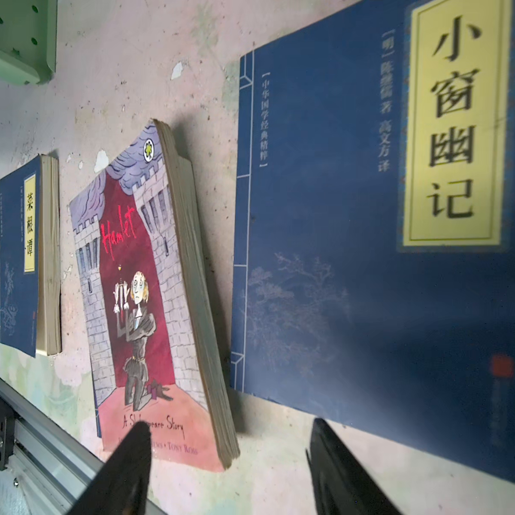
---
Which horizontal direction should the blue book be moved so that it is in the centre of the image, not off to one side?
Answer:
Right
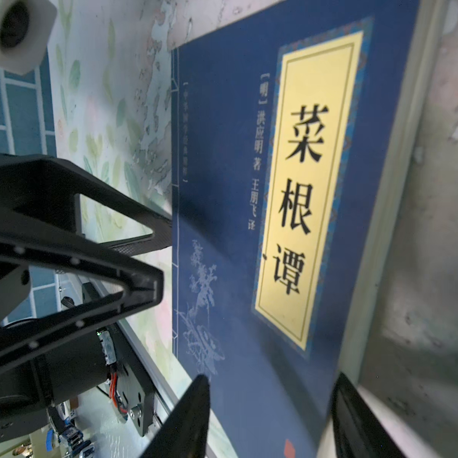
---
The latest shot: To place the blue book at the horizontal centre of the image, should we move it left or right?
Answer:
Left
